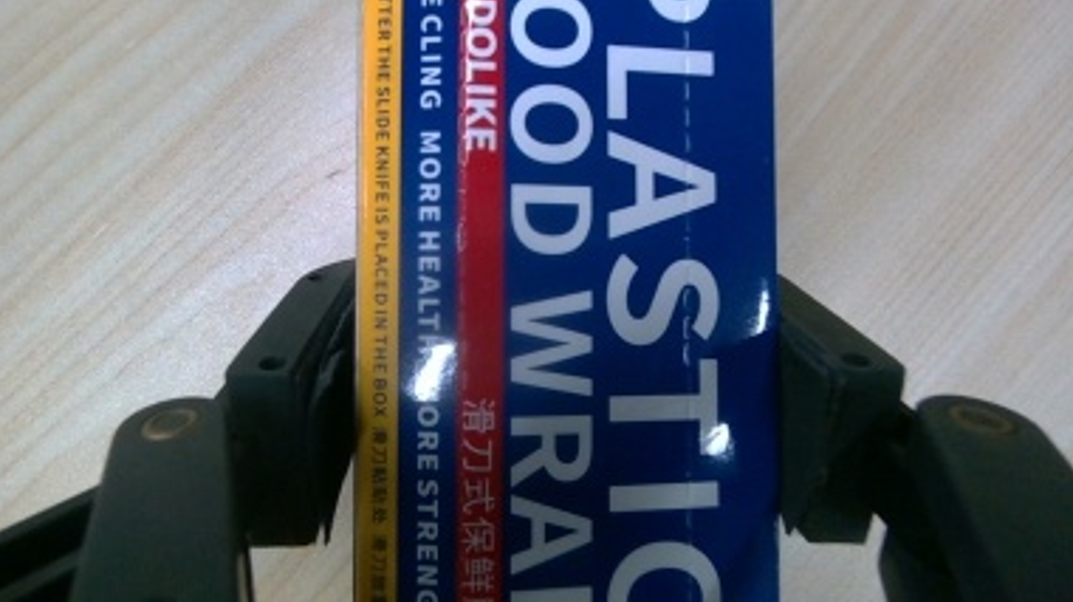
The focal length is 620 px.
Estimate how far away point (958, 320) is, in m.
0.14
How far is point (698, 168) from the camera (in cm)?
6.4
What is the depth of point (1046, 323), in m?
0.14
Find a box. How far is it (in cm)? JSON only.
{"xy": [566, 255], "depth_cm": 6.2}
